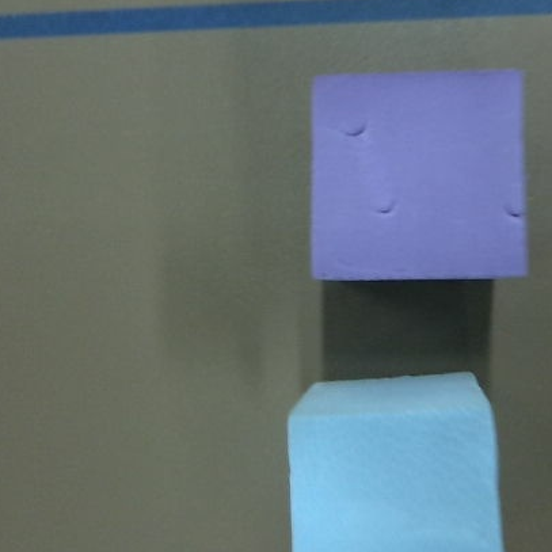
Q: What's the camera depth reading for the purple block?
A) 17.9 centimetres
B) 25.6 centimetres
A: A
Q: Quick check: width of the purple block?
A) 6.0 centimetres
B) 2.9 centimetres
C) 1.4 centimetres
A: A
